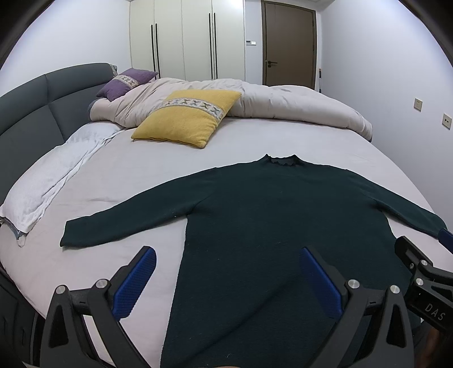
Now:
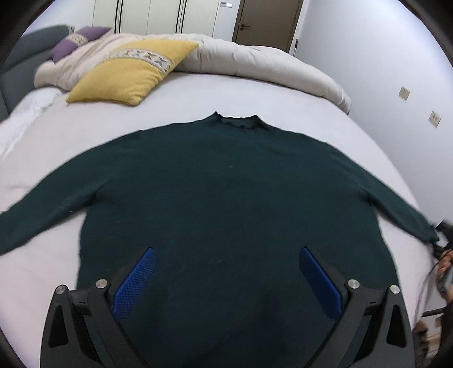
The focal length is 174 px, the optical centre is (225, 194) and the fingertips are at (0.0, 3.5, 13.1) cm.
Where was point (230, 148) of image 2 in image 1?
[279, 180]
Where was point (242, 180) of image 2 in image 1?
[289, 200]
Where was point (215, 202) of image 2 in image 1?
[273, 213]
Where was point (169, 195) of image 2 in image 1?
[245, 209]
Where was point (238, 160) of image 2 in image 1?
[285, 188]
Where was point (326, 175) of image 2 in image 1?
[345, 193]
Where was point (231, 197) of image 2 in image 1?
[282, 210]
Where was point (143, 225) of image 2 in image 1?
[231, 225]
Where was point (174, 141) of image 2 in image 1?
[241, 175]
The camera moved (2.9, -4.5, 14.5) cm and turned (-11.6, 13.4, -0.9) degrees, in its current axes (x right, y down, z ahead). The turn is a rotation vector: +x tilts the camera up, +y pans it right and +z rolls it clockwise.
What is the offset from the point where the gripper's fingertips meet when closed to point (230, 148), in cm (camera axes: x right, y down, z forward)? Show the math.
In image 1: (279, 180)
Lens distortion: small
Corrected for the turn = (279, 180) rotated by (11.6, -13.4, 0.9) degrees = (238, 145)
Parallax in x = 238 − 230 = 8 px, too small to triangulate
Depth by eye ≈ 29.1 cm
Right of the camera ≈ 0.8 cm
Down from the camera ≈ -8.0 cm
From the fingertips = (right, down, depth) − fingertips = (0.8, -8.0, 29.1) − (0.0, 3.5, 13.1) = (0.8, -11.5, 16.0) cm
If I closed now, would that point be between the fingertips? no
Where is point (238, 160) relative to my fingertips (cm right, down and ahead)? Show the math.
In image 1: (285, 188)
Lens distortion: small
Corrected for the turn = (285, 188) rotated by (11.6, -13.4, 0.9) degrees = (243, 154)
Parallax in y = 154 − 160 = -6 px, too small to triangulate
Depth by eye ≈ 27.3 cm
Right of the camera = (x − centre x) × depth ÷ focal length = (238 − 225) × 27.3 ÷ 174 = 2.0 cm
Down from the camera = (y − centre y) × depth ÷ focal length = (160 − 194) × 27.3 ÷ 174 = -5.3 cm
From the fingertips = (right, down, depth) − fingertips = (2.0, -5.3, 27.3) − (0.0, 3.5, 13.1) = (2.0, -8.8, 14.2) cm
If I closed now, would that point be between the fingertips? no
